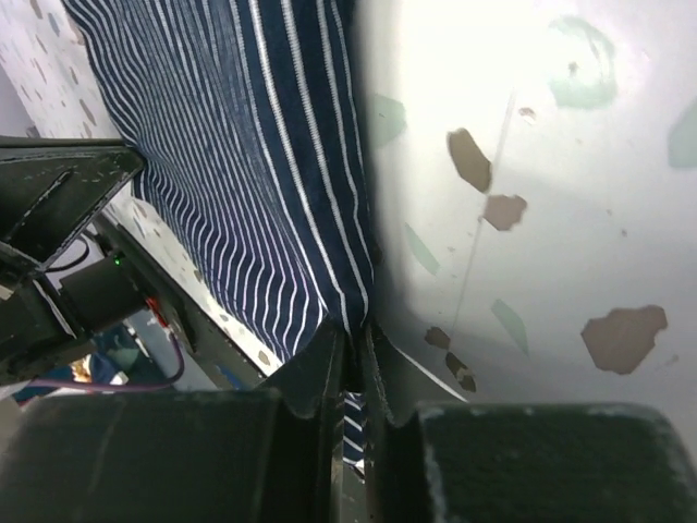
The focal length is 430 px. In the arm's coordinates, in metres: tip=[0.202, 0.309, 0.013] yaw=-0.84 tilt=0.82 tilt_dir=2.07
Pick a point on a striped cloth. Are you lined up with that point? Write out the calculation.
Striped cloth: pixel (231, 93)
Going straight down, the gripper lands at: (360, 314)
Error right in the picture ≈ -0.041 m
Error up in the picture ≈ 0.070 m
Picture right, in the arm's axes = (cos(yaw), sin(yaw)) = (cos(-0.84), sin(-0.84)) = (0.667, -0.745)
Picture up, in the arm's axes = (-sin(yaw), cos(yaw)) = (0.745, 0.667)
Move = error right × picture right + error up × picture up = -0.041 × (0.667, -0.745) + 0.070 × (0.745, 0.667) = (0.025, 0.077) m
New position = tip + move = (0.202, 0.309) + (0.025, 0.077) = (0.227, 0.386) m
Length of the move = √(0.025² + 0.077²) = 0.081 m
Lined up (within 0.02 m)? 0.081 ≥ 0.02, so no
